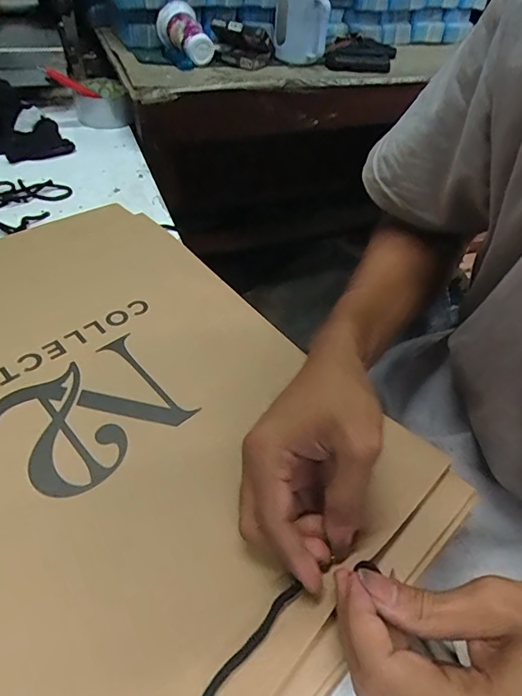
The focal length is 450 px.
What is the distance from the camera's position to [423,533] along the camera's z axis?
0.294 meters

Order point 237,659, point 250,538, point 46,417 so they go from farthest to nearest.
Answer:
point 46,417, point 250,538, point 237,659

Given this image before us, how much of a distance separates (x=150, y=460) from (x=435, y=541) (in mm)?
195

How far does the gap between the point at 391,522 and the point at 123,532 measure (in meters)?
0.167

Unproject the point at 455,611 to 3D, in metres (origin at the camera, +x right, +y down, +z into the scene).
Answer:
(0.089, 0.121, 0.210)

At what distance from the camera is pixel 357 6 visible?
822mm

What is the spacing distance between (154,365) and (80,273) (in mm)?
170

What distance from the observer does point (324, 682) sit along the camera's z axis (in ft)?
0.798

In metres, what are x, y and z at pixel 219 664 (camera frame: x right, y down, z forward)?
(-0.022, 0.164, 0.241)

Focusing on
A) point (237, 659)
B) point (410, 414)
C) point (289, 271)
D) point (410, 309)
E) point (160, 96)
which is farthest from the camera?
point (289, 271)

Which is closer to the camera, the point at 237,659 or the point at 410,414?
the point at 237,659

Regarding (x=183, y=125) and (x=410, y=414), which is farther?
(x=183, y=125)

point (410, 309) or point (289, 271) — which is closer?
point (410, 309)

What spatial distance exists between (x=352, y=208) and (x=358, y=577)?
1.283 meters

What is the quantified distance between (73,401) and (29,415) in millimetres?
30

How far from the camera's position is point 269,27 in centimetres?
76.0

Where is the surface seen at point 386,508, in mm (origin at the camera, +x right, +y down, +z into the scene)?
(81, 103, 295)

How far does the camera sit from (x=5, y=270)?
0.435 meters

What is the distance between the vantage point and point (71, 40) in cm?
70.8

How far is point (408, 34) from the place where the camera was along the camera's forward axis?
91.3 cm

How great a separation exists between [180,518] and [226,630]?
69 millimetres

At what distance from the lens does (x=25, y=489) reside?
0.290 metres

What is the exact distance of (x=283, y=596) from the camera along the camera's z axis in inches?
10.13
